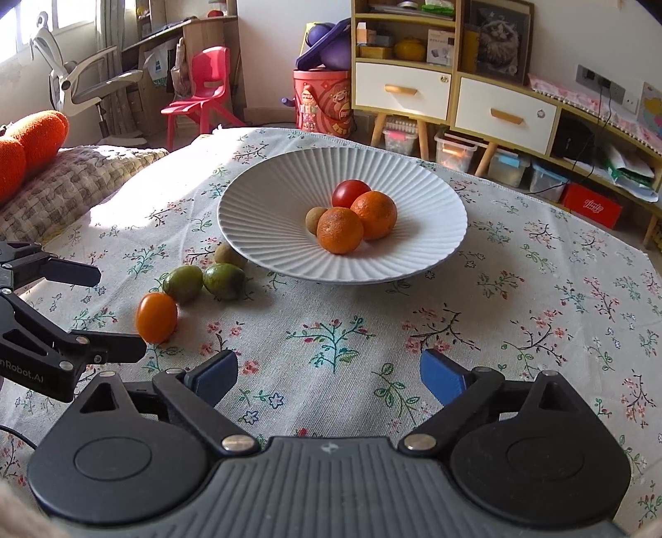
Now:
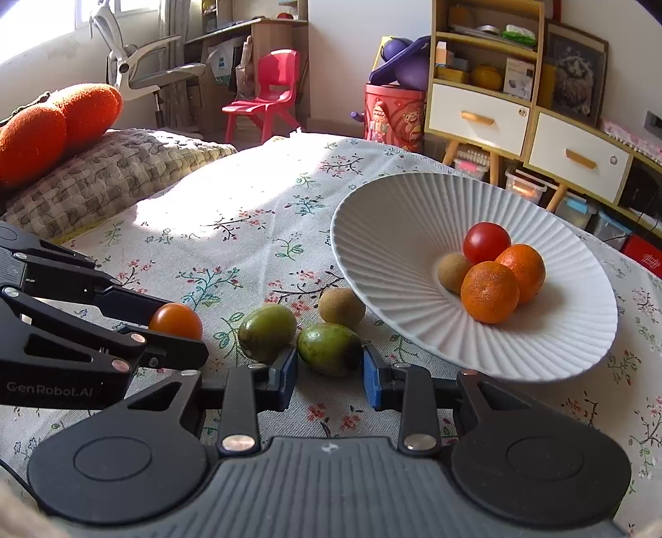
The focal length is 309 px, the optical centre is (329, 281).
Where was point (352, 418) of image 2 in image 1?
[236, 328]
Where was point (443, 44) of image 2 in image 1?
[363, 24]
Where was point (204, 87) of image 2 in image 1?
[144, 91]
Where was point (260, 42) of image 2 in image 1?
[193, 42]
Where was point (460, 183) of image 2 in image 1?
[337, 152]
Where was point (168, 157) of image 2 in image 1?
[111, 167]
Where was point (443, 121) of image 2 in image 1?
[369, 96]
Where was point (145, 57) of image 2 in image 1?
[84, 70]
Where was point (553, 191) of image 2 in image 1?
[483, 150]
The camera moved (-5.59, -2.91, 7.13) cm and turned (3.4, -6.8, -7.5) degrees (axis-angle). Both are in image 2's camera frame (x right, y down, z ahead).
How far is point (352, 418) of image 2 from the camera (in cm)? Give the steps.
Match in image 1: (236, 328)
Lens distortion: too large to triangulate
Depth ~ 14.1 cm
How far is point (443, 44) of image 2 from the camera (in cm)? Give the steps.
Match in image 1: (363, 24)
Lens distortion: too large to triangulate
Depth ~ 77.7 cm
